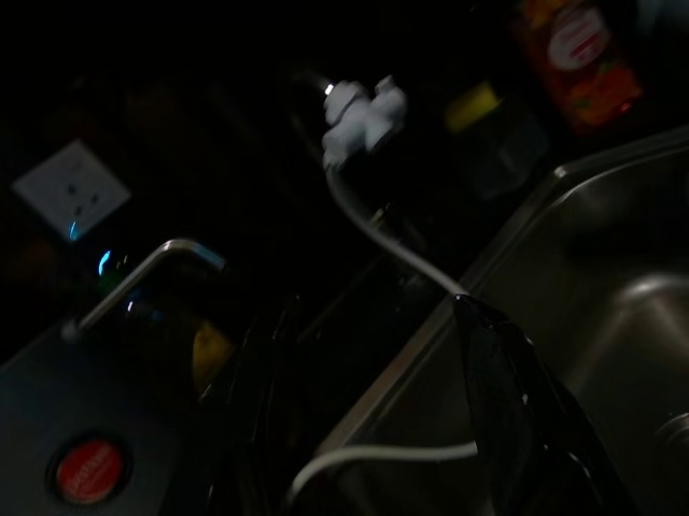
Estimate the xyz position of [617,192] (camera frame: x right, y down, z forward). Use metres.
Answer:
(0.350, -0.087, 0.534)

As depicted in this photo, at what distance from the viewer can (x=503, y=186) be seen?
2.058 feet

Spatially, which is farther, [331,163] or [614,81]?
[614,81]

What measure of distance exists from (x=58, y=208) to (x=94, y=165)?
6.1cm

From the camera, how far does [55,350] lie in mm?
285

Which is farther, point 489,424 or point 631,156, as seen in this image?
point 631,156

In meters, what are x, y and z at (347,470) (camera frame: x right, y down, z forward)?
(0.005, 0.208, 0.419)

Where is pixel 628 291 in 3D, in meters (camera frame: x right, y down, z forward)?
(0.388, 0.042, 0.568)

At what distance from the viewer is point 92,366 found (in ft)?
0.97

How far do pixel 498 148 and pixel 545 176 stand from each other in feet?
0.27

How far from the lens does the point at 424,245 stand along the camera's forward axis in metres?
0.52

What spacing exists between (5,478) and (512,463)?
324 mm

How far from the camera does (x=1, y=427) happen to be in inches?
10.36

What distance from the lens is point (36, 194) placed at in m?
0.45

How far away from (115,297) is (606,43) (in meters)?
0.64

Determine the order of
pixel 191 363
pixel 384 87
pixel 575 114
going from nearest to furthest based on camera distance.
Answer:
pixel 384 87, pixel 191 363, pixel 575 114

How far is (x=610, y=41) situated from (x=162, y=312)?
0.64 m

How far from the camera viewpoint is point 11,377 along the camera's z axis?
26.9 centimetres

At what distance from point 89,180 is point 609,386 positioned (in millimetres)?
656

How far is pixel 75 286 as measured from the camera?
1.382 ft

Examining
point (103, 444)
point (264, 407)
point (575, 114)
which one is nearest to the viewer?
point (264, 407)

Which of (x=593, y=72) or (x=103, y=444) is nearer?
(x=103, y=444)

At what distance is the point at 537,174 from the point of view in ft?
2.05
